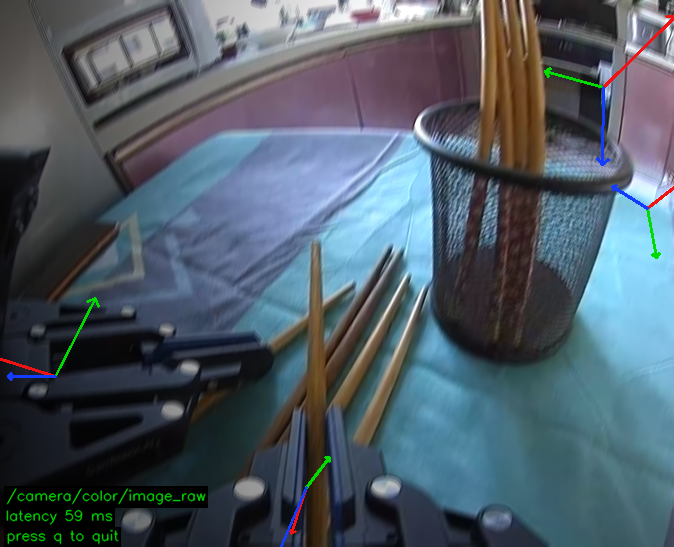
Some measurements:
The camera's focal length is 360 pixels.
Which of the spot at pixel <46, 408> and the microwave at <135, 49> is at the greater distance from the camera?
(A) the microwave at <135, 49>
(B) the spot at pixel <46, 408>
A
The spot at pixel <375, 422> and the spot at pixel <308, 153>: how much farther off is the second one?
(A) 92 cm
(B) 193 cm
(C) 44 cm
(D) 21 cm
D
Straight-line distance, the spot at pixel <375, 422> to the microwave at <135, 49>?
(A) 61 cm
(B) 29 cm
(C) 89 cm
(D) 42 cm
C
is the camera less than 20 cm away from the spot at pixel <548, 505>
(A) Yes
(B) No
A
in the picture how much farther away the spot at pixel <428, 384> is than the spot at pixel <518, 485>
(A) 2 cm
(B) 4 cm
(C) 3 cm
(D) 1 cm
B
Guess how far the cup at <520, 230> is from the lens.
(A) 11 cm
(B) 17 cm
A
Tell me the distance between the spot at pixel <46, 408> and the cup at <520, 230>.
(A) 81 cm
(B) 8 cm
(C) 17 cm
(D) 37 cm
C
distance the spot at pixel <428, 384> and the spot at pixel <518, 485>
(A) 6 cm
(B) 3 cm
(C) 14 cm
A
